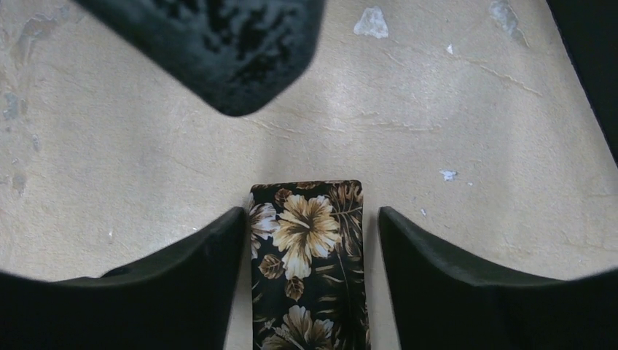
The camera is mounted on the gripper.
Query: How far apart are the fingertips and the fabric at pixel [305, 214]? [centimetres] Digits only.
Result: 3.4
